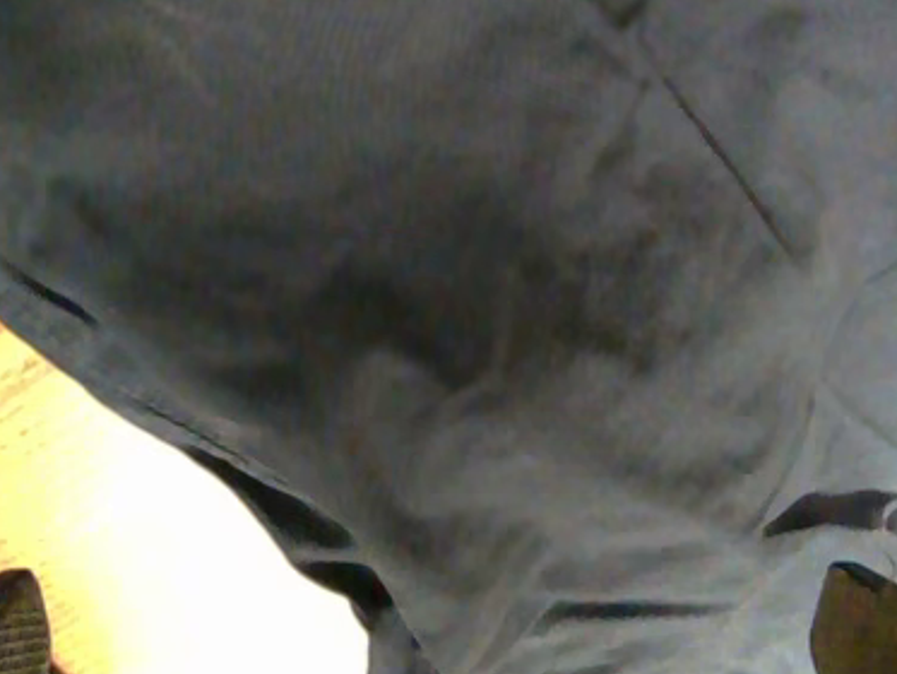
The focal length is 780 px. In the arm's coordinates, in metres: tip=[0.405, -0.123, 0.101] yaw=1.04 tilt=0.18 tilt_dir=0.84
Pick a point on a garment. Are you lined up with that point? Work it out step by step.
Garment: pixel (619, 241)
Where the gripper would land: (368, 389)
Offset right in the image: about 0.053 m
Offset up in the image: about 0.023 m
Image right, in the arm's axes = (cos(yaw), sin(yaw)) = (cos(1.04), sin(1.04)) = (0.506, 0.862)
Image up, in the arm's axes = (-sin(yaw), cos(yaw)) = (-0.862, 0.506)
Move = offset right * image right + offset up * image up = 0.053 * (0.506, 0.862) + 0.023 * (-0.862, 0.506) = (0.007, 0.057) m
New position = tip + move = (0.405, -0.123) + (0.007, 0.057) = (0.412, -0.066) m
Distance to move = sqrt(0.007^2 + 0.057^2) = 0.057 m
Lined up (within 0.02 m)? 0.057 >= 0.02, so no
